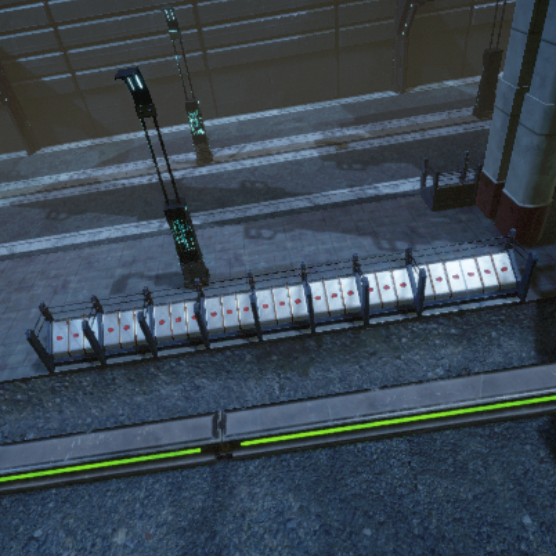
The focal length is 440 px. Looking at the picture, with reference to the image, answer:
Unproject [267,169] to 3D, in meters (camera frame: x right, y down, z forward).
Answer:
(-0.42, -4.12, 16.45)

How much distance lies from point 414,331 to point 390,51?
15575 millimetres

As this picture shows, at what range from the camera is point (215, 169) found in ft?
55.8

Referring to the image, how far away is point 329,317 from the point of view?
1013 cm

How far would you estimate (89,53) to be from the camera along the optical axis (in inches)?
734

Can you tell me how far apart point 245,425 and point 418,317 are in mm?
4451

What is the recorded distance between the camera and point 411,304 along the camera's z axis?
400 inches

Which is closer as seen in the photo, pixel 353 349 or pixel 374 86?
pixel 353 349

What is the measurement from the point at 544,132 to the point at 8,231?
53.4 feet

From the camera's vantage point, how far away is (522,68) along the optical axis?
9.84 metres

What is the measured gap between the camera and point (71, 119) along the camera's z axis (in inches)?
809

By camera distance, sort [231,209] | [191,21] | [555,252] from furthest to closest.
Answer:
[191,21]
[231,209]
[555,252]

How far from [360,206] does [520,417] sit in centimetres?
718

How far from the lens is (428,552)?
7638mm

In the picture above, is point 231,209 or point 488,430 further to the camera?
point 231,209

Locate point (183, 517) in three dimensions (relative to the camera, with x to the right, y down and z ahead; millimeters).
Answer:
(-1787, 4457, 8437)

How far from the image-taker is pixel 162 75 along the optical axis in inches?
770

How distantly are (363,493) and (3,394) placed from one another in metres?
8.16

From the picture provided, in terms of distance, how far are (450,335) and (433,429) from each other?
7.13ft

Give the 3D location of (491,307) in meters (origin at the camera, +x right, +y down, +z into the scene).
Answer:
(4.75, 0.63, 10.11)

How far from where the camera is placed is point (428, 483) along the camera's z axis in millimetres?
8456

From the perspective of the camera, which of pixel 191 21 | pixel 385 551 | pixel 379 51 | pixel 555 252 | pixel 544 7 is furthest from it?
pixel 379 51
